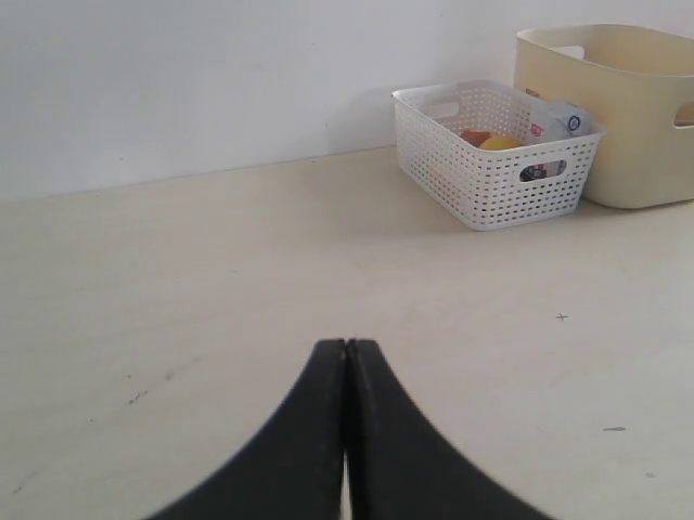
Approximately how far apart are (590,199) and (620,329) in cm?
21.8

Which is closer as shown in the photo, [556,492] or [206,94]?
[556,492]

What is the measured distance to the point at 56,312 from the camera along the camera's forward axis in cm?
44.7

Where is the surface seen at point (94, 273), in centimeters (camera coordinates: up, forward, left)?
(-3.5, 49.3, 23.0)

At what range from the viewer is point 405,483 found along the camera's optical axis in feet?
0.22

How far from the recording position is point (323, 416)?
83 mm

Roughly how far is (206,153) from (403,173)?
9.74 inches

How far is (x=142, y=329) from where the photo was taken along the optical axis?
0.43m

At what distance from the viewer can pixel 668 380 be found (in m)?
0.37

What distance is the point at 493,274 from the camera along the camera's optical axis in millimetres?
478

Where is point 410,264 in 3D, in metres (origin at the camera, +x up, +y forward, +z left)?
(-0.027, 0.494, -0.060)

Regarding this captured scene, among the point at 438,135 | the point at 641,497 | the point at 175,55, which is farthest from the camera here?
the point at 175,55

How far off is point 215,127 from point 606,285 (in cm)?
46.3

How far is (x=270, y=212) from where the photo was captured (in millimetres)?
585

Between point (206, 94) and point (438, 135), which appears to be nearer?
point (438, 135)

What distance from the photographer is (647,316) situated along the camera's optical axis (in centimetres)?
42.5

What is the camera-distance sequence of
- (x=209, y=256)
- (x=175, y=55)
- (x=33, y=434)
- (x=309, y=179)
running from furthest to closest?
(x=309, y=179)
(x=175, y=55)
(x=209, y=256)
(x=33, y=434)

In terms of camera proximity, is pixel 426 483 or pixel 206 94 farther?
pixel 206 94

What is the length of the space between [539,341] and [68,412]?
0.33m

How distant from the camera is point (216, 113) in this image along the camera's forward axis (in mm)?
645

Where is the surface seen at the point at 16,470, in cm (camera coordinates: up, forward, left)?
(-14.0, 32.0, 19.5)

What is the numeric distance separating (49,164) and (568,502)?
1.979ft

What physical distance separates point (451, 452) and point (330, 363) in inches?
1.27
